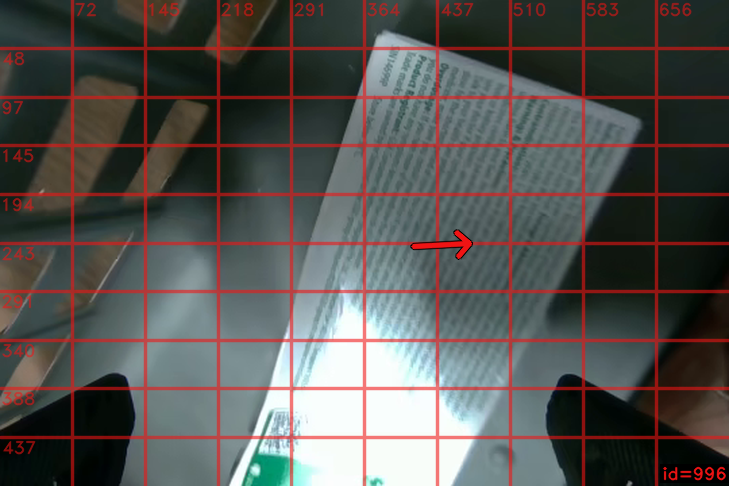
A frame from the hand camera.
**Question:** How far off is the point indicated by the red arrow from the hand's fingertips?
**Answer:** 51 mm

